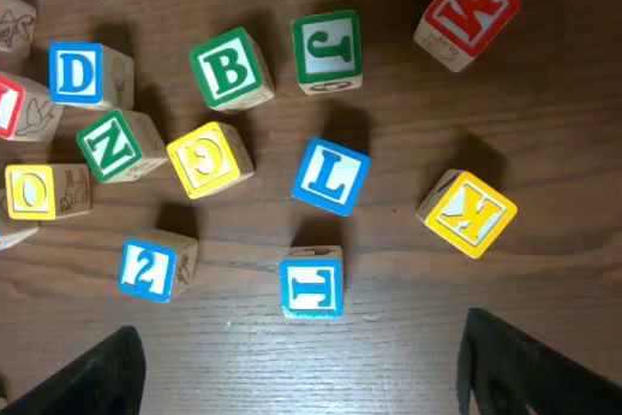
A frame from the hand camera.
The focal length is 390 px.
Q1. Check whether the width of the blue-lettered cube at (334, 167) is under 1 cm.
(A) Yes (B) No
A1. B

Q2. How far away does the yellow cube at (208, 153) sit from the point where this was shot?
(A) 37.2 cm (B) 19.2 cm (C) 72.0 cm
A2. B

